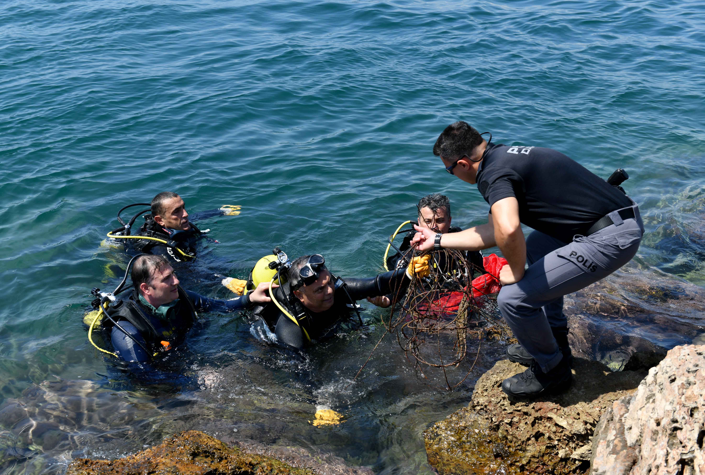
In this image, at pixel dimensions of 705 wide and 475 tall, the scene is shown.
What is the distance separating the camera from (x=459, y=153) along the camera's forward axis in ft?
10.4

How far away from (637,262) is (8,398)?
7.34 meters

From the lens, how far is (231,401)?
4.30 metres

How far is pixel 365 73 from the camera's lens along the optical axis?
42.4ft

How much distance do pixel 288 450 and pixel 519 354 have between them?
1.74 metres

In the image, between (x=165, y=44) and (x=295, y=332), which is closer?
(x=295, y=332)

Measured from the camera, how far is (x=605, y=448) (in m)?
2.86

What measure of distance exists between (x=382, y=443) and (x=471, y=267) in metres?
1.83

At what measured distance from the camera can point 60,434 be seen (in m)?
3.99

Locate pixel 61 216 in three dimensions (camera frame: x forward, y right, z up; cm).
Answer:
(793, -448, 32)

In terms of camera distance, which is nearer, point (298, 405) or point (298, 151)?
point (298, 405)

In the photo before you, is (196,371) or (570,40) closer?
(196,371)

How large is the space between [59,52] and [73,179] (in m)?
7.61

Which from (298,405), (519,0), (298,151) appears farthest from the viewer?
(519,0)

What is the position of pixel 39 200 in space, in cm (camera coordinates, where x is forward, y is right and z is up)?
(832, -505, 60)

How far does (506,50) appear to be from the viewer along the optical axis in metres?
14.4

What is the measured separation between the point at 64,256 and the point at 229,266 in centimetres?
231

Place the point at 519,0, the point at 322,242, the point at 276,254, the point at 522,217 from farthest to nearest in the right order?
1. the point at 519,0
2. the point at 322,242
3. the point at 276,254
4. the point at 522,217

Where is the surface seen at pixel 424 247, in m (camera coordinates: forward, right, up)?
(3.42, 0.48, -0.07)

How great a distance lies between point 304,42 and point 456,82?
4.83 meters

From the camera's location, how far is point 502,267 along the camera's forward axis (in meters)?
3.74

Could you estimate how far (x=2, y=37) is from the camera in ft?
50.2

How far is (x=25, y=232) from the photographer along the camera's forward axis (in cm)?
758
